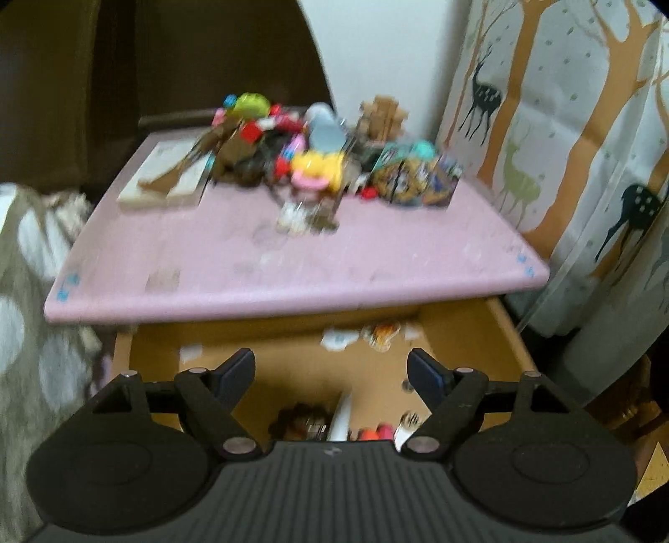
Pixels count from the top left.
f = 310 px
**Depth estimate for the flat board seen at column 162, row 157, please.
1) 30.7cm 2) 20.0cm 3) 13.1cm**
1

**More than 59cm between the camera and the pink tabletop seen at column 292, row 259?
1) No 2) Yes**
1

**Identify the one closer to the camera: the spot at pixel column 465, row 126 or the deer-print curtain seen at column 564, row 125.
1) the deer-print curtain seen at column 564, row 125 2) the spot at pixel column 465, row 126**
1

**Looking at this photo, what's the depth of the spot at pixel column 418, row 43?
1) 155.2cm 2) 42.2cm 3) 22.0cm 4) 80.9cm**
2

